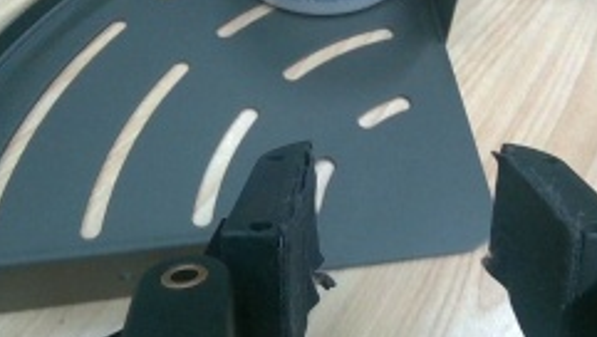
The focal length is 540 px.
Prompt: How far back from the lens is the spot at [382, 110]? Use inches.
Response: Looks like 9 in.

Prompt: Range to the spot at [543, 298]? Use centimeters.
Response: Looks like 8 cm.

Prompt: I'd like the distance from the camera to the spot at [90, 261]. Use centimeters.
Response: I'd say 17 cm.

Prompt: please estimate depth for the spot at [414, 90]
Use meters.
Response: Its depth is about 0.23 m.

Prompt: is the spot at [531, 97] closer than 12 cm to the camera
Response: No.

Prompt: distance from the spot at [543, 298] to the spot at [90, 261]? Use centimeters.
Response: Looks like 13 cm.

